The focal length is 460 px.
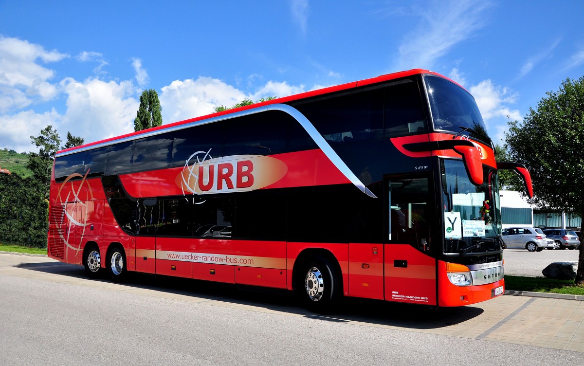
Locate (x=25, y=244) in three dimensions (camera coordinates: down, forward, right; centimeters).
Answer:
(499, 3747, -2158)

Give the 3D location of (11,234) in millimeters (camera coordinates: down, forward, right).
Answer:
(4146, 37000, -22404)

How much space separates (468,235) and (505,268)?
12.1 metres

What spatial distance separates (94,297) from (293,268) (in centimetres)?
513

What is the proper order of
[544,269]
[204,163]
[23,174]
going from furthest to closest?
[23,174]
[544,269]
[204,163]

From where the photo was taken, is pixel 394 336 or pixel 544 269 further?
pixel 544 269

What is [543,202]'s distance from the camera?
1314 centimetres

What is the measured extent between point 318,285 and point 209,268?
3.51 metres

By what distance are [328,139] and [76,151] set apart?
11.3 metres

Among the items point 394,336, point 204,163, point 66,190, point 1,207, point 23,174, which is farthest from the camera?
point 23,174

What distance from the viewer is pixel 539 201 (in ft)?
43.7

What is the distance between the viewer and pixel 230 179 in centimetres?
1132

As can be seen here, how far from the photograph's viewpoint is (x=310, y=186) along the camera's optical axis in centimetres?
965

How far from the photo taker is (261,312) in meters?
9.56

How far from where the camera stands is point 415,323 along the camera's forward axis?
838cm

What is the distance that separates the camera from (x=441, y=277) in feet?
25.2

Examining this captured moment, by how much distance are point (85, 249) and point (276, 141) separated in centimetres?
946

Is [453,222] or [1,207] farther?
[1,207]

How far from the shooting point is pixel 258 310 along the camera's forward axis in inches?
388

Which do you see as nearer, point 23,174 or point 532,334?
point 532,334

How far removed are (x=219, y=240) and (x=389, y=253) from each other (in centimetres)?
480

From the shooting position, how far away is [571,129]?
38.4 ft

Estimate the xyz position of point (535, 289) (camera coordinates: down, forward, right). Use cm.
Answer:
(268, 1166, 614)
